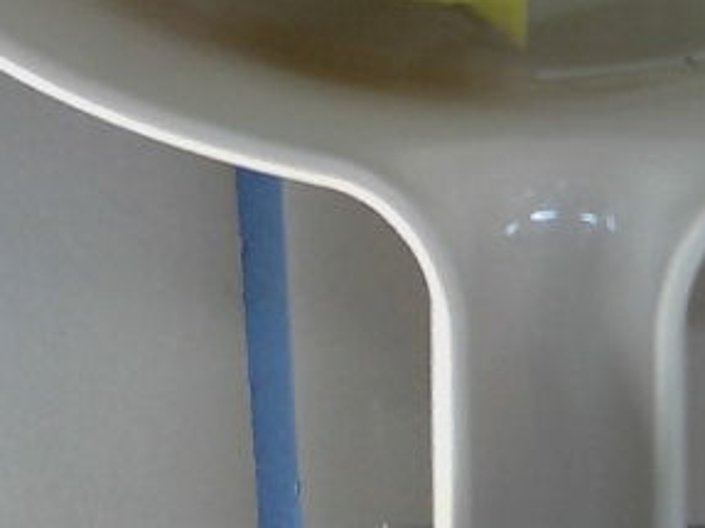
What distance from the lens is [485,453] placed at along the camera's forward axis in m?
0.138

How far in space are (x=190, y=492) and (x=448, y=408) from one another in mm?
131

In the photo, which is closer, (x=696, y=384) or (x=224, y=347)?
(x=696, y=384)

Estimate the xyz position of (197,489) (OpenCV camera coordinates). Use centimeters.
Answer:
(-3.4, 5.0, 25.8)

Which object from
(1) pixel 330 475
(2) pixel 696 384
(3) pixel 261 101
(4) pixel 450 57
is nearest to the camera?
(3) pixel 261 101

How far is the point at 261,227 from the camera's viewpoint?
24.3cm

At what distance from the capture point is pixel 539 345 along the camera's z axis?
139 mm

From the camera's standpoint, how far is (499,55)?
19.5 centimetres

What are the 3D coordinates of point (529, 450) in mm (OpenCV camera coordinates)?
(21, 23, 137)

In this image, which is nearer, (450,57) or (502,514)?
(502,514)

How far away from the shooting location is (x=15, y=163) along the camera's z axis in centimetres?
25.3

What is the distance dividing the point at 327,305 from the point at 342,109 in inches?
3.14

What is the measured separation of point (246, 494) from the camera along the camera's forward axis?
0.839ft

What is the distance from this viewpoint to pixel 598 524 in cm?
13.5

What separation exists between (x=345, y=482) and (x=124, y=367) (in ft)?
0.179

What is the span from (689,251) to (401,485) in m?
0.125

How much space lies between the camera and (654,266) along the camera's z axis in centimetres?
13.8

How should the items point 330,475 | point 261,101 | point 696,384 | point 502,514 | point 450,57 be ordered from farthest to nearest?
point 330,475 > point 696,384 > point 450,57 > point 261,101 > point 502,514

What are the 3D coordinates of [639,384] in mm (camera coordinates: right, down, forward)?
(35, 15, 136)

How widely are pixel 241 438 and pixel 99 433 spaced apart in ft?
0.108

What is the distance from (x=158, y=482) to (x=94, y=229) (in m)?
0.058

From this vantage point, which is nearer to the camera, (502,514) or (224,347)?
(502,514)

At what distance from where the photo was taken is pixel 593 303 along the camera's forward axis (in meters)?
0.139
